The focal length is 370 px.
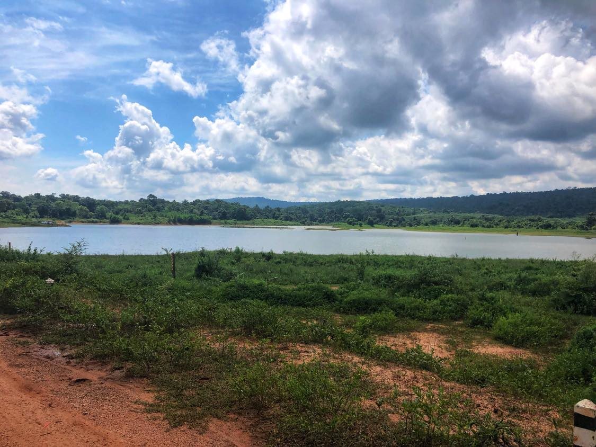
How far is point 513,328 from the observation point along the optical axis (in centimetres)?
924

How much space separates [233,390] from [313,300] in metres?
7.68

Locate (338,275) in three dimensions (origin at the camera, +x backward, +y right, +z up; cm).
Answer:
(-1797, 198, -253)

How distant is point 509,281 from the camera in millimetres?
16188

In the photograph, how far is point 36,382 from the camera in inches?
215

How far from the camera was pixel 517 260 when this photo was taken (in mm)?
25734

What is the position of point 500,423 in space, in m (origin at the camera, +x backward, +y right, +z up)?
(-3.86, 2.11, -2.09)

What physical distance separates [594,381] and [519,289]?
10.5 m

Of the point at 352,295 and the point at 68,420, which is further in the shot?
the point at 352,295

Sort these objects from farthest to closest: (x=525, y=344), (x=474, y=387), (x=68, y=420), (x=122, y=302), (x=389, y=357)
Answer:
(x=122, y=302), (x=525, y=344), (x=389, y=357), (x=474, y=387), (x=68, y=420)

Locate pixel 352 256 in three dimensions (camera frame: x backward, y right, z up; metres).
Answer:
(-26.66, 3.89, -2.34)

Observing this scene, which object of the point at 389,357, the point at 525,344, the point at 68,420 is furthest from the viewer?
the point at 525,344

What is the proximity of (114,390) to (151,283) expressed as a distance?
9.37 m

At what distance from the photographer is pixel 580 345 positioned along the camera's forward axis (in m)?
7.75

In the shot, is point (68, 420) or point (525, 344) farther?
point (525, 344)

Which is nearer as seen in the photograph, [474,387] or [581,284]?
[474,387]

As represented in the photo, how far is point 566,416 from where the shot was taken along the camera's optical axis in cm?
493

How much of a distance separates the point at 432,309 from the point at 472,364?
180 inches

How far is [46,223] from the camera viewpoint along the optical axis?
256 ft

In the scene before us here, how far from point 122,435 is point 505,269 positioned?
867 inches

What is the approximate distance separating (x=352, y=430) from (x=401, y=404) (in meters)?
0.81

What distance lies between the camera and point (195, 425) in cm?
439

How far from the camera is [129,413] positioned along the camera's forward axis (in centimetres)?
463
